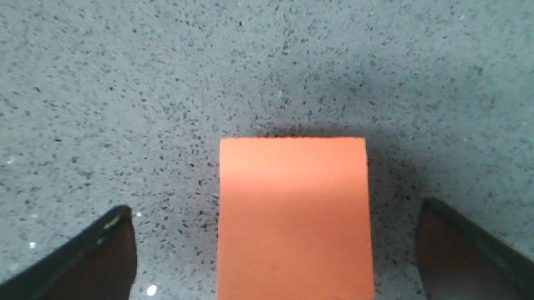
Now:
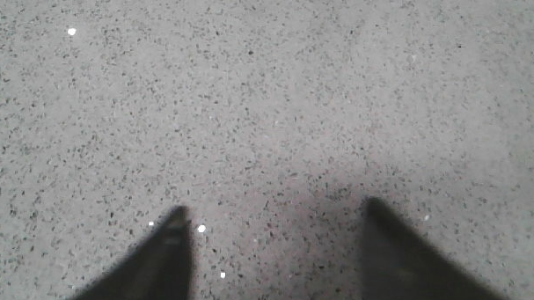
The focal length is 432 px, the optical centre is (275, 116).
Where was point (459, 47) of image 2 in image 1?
out of view
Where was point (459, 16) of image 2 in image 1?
out of view
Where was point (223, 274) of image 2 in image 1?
out of view
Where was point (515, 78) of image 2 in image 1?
out of view
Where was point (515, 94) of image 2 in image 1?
out of view
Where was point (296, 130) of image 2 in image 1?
out of view
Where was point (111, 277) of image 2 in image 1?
on the gripper
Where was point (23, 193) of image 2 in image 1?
out of view
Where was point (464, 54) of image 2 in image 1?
out of view
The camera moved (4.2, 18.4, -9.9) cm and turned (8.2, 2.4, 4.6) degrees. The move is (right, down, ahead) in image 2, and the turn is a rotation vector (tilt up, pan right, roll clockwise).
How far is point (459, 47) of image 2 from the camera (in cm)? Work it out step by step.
Same point in image 1: out of view, so can't triangulate
Estimated depth ≈ 31.0 cm
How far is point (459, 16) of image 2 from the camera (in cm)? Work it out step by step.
Same point in image 1: out of view, so can't triangulate
Estimated depth ≈ 32.1 cm
